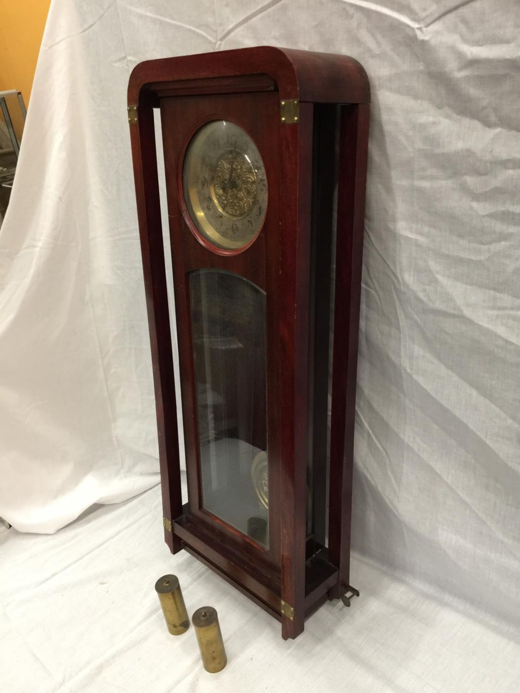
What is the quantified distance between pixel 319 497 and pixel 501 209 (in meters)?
0.60

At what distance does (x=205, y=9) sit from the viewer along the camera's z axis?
0.98 meters

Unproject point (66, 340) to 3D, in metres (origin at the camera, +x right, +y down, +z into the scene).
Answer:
(-0.45, -0.01, 1.33)

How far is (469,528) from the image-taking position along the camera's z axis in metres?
1.01

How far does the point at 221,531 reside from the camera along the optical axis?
3.69 ft

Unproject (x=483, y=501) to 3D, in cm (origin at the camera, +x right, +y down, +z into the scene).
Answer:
(38, 26, 97)

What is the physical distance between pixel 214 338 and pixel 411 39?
0.55 meters

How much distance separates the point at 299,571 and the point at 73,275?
0.80 m

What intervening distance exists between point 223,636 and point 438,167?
2.94ft

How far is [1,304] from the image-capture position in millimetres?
1252

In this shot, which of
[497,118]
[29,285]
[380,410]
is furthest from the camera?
[29,285]

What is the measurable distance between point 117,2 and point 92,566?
1.15 metres

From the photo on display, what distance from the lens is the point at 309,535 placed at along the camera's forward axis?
1.08 metres

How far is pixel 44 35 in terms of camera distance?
113 cm

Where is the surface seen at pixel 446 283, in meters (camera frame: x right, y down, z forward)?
(0.29, -0.10, 0.87)

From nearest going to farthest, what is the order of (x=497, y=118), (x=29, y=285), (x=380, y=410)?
(x=497, y=118) → (x=380, y=410) → (x=29, y=285)

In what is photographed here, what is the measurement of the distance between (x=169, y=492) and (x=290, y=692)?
426 millimetres

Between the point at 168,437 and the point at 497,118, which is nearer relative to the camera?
the point at 497,118

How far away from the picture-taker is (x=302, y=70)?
0.71 m

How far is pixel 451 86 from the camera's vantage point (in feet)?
2.53

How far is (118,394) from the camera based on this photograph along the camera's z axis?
1.42 m

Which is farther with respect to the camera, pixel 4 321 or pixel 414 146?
pixel 4 321

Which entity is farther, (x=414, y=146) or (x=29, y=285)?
(x=29, y=285)
